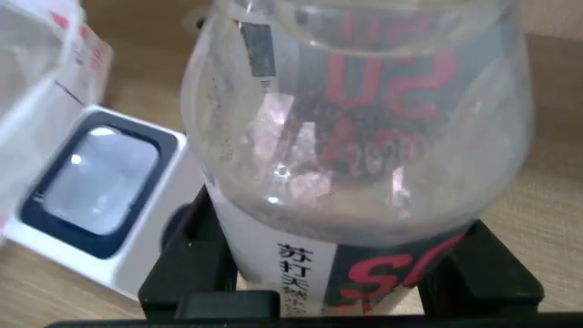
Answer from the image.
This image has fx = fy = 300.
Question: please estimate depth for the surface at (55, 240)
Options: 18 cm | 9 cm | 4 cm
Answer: 18 cm

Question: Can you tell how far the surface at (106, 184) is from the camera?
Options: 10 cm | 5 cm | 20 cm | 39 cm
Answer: 20 cm

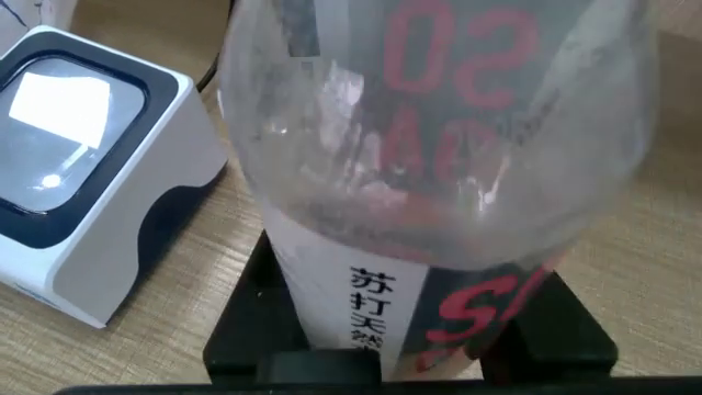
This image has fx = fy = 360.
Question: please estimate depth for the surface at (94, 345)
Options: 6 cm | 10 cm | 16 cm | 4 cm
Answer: 16 cm

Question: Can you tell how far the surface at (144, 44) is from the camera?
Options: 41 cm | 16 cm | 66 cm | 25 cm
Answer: 25 cm

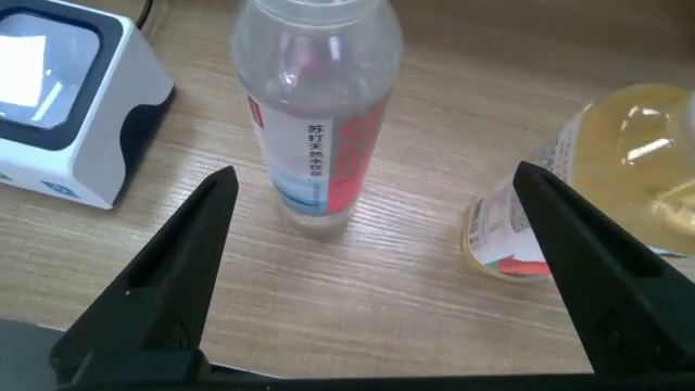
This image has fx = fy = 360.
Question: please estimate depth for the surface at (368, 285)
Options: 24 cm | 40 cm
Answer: 24 cm

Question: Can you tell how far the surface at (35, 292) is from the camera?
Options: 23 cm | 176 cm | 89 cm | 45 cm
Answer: 23 cm

